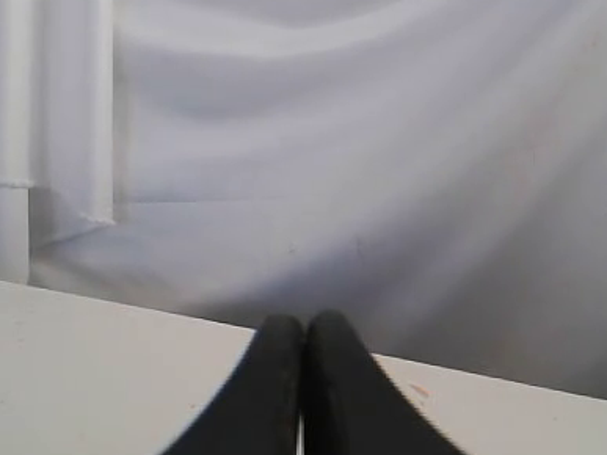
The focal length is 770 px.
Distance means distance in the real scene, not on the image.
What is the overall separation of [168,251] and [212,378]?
0.290m

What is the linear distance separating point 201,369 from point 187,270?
0.874 ft

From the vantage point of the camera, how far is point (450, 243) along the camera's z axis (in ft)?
2.811

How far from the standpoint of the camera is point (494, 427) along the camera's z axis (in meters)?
0.630

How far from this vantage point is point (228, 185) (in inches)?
33.80

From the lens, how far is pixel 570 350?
35.16 inches

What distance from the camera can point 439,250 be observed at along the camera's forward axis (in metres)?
0.860

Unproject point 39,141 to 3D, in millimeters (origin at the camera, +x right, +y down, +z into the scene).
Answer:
(-288, -94, 842)

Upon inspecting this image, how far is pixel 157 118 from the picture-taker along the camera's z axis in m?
0.850

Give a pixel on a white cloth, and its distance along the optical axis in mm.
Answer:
[427, 88], 804 mm

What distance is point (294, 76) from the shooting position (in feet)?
2.668

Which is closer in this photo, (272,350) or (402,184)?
(272,350)

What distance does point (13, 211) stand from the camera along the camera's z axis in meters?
0.837

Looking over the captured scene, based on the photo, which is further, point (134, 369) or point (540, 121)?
point (540, 121)

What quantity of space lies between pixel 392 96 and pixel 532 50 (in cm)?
14.8

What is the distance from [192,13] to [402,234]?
1.084ft

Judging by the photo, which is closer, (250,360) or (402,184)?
(250,360)

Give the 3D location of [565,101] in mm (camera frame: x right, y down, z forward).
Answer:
(272, -132, 802)
